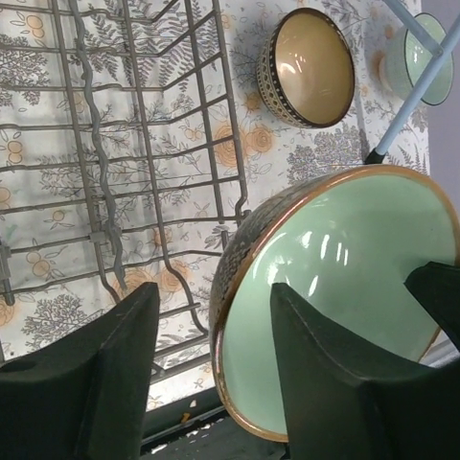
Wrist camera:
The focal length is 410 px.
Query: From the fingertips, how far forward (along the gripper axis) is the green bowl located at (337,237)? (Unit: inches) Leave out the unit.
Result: 1.5
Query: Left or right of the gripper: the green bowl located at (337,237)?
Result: right
